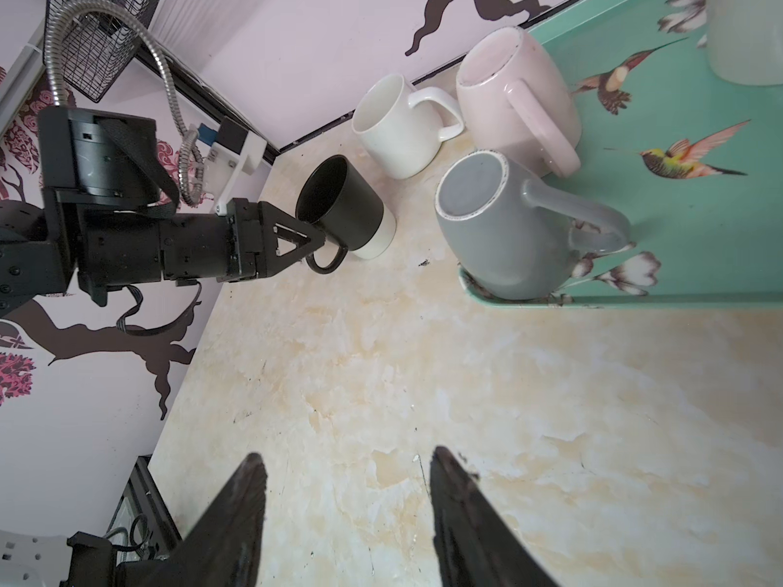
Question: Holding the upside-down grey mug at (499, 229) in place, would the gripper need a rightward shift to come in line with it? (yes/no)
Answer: Yes.

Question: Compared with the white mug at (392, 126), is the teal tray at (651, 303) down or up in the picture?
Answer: Down.

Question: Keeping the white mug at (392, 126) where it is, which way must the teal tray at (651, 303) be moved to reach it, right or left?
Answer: Left.

